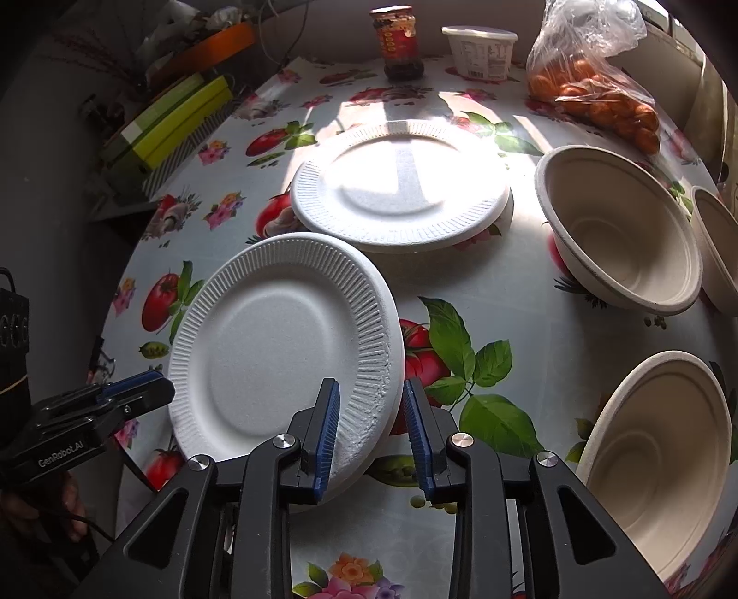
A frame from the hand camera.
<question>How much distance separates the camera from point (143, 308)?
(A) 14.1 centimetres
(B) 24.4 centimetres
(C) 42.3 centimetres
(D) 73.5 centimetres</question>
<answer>B</answer>
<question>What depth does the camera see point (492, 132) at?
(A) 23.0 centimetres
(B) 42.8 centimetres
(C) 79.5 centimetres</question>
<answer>A</answer>
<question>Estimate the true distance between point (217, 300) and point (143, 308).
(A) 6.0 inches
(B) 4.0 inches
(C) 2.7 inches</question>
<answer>A</answer>
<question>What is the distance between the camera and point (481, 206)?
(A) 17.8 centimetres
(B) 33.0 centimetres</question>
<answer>A</answer>
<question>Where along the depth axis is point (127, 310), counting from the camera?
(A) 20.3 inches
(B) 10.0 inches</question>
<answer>B</answer>
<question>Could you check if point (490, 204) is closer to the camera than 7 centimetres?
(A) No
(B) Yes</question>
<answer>A</answer>
